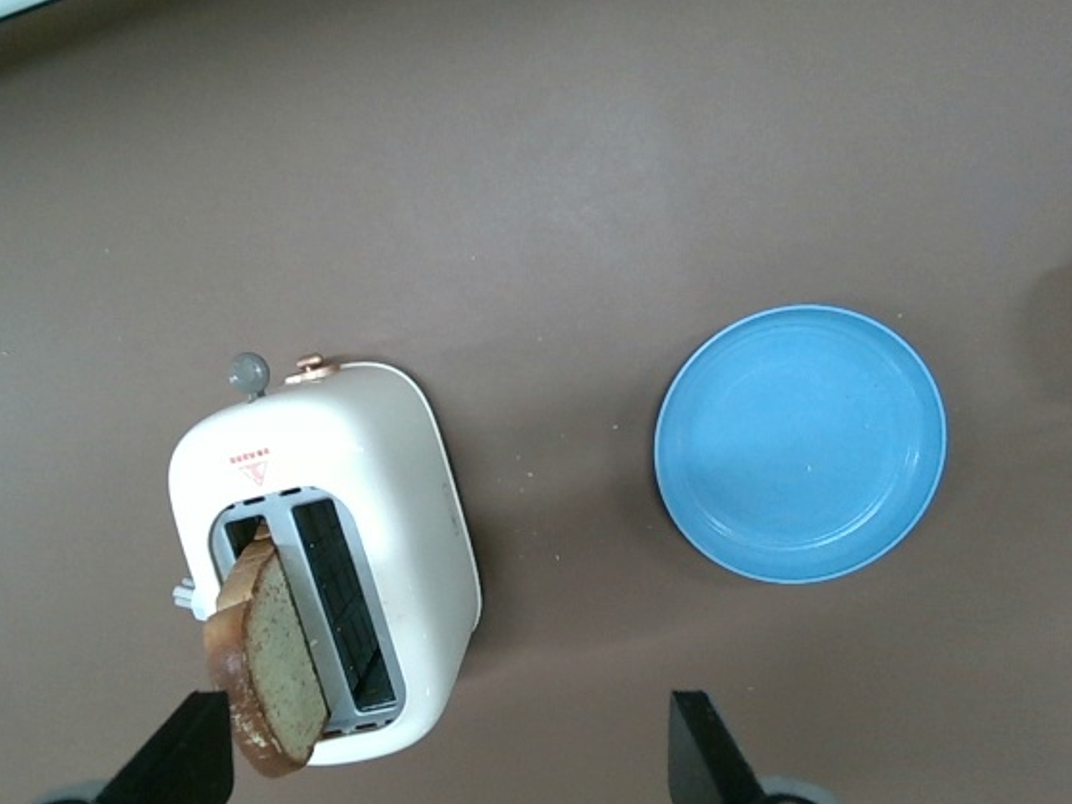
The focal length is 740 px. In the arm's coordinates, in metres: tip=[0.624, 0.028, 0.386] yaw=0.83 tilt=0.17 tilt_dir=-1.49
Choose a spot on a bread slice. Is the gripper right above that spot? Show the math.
Bread slice: pixel (261, 665)
Going straight down, the gripper lands at: (546, 398)
Error right in the image ~ -0.132 m
Error up in the image ~ -0.096 m
Image right, in the arm's axes = (cos(yaw), sin(yaw)) = (cos(0.83), sin(0.83)) = (0.675, 0.738)
Image up, in the arm's axes = (-sin(yaw), cos(yaw)) = (-0.738, 0.675)
Move = error right * image right + error up * image up = -0.132 * (0.675, 0.738) + (-0.096) * (-0.738, 0.675) = (-0.018, -0.162) m
Goal = tip + move = (0.624, 0.028) + (-0.018, -0.162) = (0.606, -0.134) m
Length of the move = sqrt((-0.018)**2 + (-0.162)**2) = 0.163 m
Lined up (within 0.02 m)? 0.163 >= 0.02, so no
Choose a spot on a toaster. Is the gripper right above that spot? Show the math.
Toaster: pixel (334, 460)
Going straight down, the gripper lands at: (546, 398)
Error right in the image ~ -0.107 m
Error up in the image ~ -0.006 m
Image right, in the arm's axes = (cos(yaw), sin(yaw)) = (cos(0.83), sin(0.83)) = (0.675, 0.738)
Image up, in the arm's axes = (-sin(yaw), cos(yaw)) = (-0.738, 0.675)
Move = error right * image right + error up * image up = -0.107 * (0.675, 0.738) + (-0.006) * (-0.738, 0.675) = (-0.068, -0.083) m
Goal = tip + move = (0.624, 0.028) + (-0.068, -0.083) = (0.556, -0.055) m
Length of the move = sqrt((-0.068)**2 + (-0.083)**2) = 0.107 m
Lined up (within 0.02 m)? 0.107 >= 0.02, so no
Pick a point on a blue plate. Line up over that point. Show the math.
Blue plate: pixel (803, 422)
Going straight down, the gripper lands at: (546, 398)
Error right in the image ~ 0.184 m
Error up in the image ~ -0.017 m
Image right, in the arm's axes = (cos(yaw), sin(yaw)) = (cos(0.83), sin(0.83)) = (0.675, 0.738)
Image up, in the arm's axes = (-sin(yaw), cos(yaw)) = (-0.738, 0.675)
Move = error right * image right + error up * image up = 0.184 * (0.675, 0.738) + (-0.017) * (-0.738, 0.675) = (0.137, 0.124) m
Goal = tip + move = (0.624, 0.028) + (0.137, 0.124) = (0.761, 0.152) m
Length of the move = sqrt(0.137**2 + 0.124**2) = 0.185 m
Already lined up (within 0.02 m)? 0.185 >= 0.02, so no
